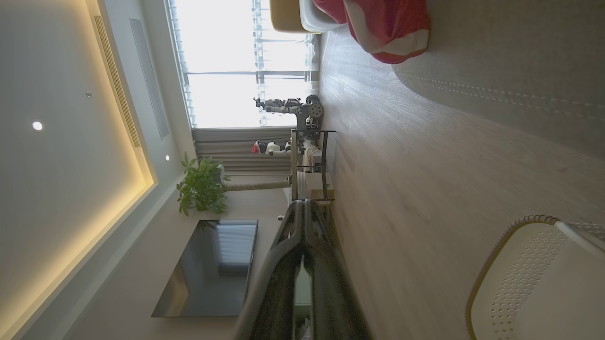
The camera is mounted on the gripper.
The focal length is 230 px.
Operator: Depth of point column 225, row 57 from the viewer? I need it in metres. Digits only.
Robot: 3.72
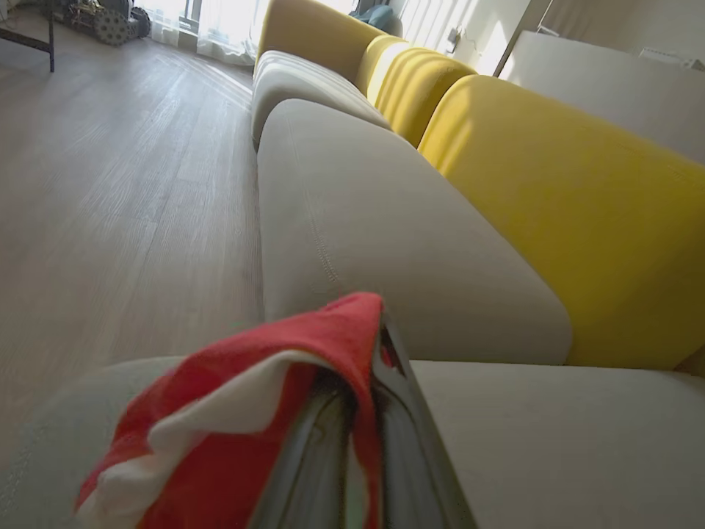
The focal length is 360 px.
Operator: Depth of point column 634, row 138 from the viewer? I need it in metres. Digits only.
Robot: 0.77
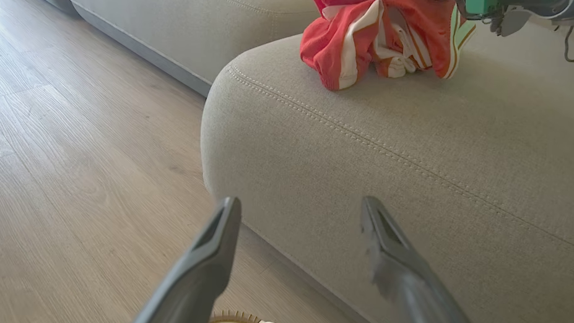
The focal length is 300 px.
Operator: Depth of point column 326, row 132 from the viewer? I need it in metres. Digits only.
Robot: 0.34
